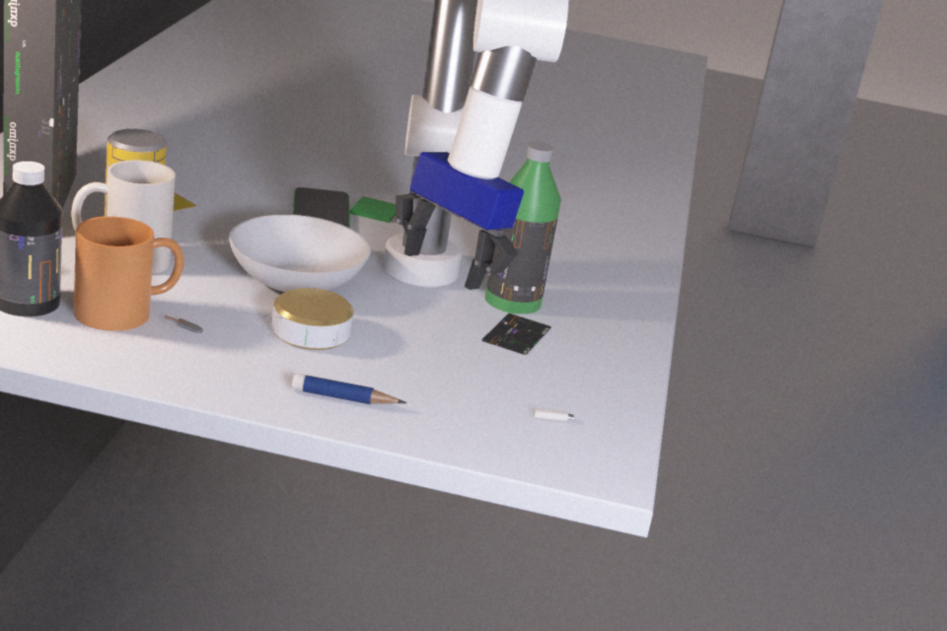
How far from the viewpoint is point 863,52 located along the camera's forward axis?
13.121ft

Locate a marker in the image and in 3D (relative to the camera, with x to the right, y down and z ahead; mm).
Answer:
[341, 389], at (-130, 73, 1414)

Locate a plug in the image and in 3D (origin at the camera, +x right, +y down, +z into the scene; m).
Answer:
[552, 414], at (0.080, 0.100, 1.447)

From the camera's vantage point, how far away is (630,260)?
6.071 feet

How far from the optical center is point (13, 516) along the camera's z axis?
7.802ft

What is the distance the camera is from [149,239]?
146.8cm

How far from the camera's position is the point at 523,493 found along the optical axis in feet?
4.400

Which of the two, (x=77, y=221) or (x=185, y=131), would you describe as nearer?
(x=77, y=221)

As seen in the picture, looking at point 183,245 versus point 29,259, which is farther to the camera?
point 183,245

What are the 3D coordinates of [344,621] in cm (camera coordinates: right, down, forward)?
(-21.5, 51.1, 239.8)

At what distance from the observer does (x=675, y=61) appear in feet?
9.072

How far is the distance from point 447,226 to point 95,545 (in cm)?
113.1

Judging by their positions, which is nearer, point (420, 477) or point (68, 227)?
point (420, 477)

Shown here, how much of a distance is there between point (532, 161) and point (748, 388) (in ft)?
6.240

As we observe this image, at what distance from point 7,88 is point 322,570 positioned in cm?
119.8

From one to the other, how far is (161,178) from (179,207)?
0.167 meters

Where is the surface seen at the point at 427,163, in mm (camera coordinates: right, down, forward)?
(-43, -143, 1351)

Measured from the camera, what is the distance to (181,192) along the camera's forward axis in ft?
6.006

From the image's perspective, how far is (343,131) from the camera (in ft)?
6.982
